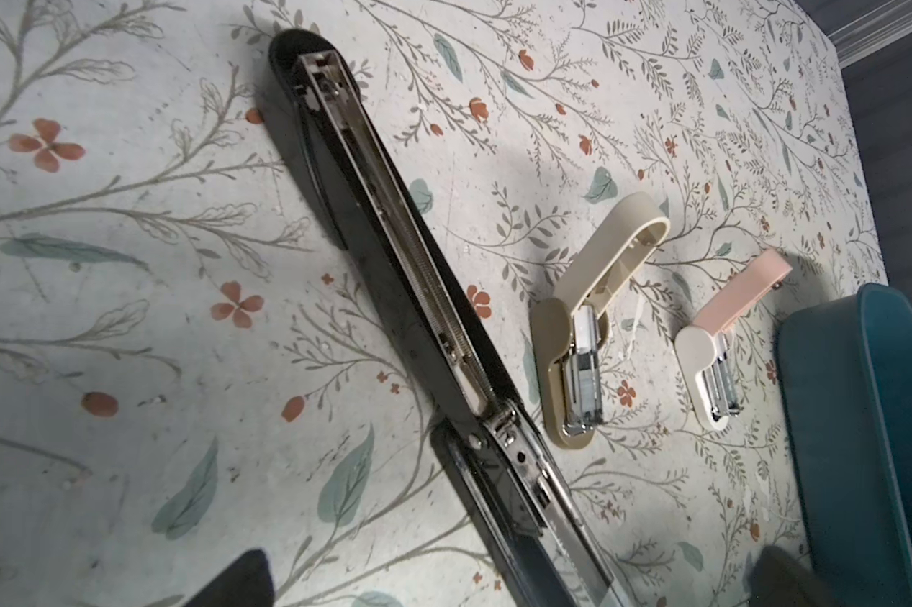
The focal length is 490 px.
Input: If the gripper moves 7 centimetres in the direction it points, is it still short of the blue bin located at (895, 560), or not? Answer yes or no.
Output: yes
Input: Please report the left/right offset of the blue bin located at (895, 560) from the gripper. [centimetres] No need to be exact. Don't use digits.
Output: twenty-five centimetres right
